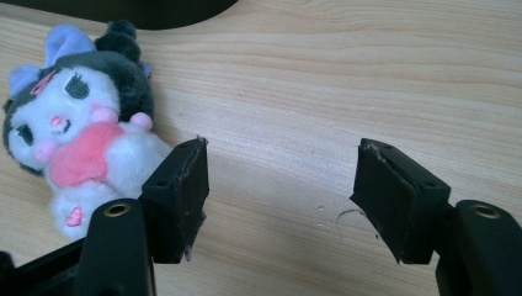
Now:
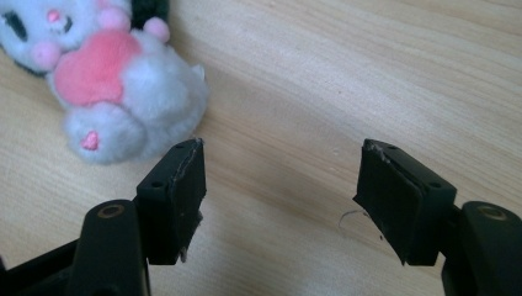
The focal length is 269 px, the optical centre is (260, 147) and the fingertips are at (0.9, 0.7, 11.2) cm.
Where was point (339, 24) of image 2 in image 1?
[300, 98]
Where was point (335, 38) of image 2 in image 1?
[299, 110]
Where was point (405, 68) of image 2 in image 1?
[367, 123]
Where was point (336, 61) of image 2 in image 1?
[304, 127]
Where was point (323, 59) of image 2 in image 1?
[292, 128]
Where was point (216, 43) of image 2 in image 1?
[197, 130]
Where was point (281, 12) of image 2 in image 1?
[249, 98]
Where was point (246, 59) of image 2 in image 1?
[224, 139]
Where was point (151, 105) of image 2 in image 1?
[130, 173]
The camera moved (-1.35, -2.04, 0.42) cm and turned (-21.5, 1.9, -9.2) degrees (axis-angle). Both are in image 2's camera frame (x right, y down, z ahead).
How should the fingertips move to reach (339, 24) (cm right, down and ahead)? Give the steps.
Match in image 1: (300, 98)
Lens distortion: small
Corrected for the turn = (300, 98) rotated by (21.5, -1.9, 9.2) degrees = (314, -11)
Shift in y = -11 - 24 = -35 px
Pixels from centre = -11 - 147 = -158 px
Depth = (focal length · move down - pixels from centre · move ahead) / shift = (269 · (-2.04) - (-158) · 0.42) / (-35) = (-548.76 - (-66.36)) / (-35) = -482.4 / (-35) = 13.8 cm
Right of the camera = (x - centre x) · depth / focal length = (339 - 260) · 13.8 / 269 = 4.1 cm
Down from the camera = (y - centre y) · depth / focal length = (24 - 147) · 13.8 / 269 = -6.3 cm
From the fingertips = (right, down, depth) - fingertips = (4.1, -6.3, 13.8) - (0.9, 0.7, 11.2) = (3.2, -7.0, 2.6) cm
Between the fingers? no
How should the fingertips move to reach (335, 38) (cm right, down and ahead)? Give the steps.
Match in image 1: (299, 110)
Lens distortion: small
Corrected for the turn = (299, 110) rotated by (21.5, -1.9, 9.2) degrees = (309, 4)
Shift in y = 4 - 38 = -34 px
Pixels from centre = 4 - 147 = -143 px
Depth = (focal length · move down - pixels from centre · move ahead) / shift = (269 · (-2.04) - (-143) · 0.42) / (-34) = (-548.76 - (-60.06)) / (-34) = -488.7 / (-34) = 14.4 cm
Right of the camera = (x - centre x) · depth / focal length = (335 - 260) · 14.4 / 269 = 4.0 cm
Down from the camera = (y - centre y) · depth / focal length = (38 - 147) · 14.4 / 269 = -5.8 cm
From the fingertips = (right, down, depth) - fingertips = (4.0, -5.8, 14.4) - (0.9, 0.7, 11.2) = (3.1, -6.5, 3.2) cm
Between the fingers? no
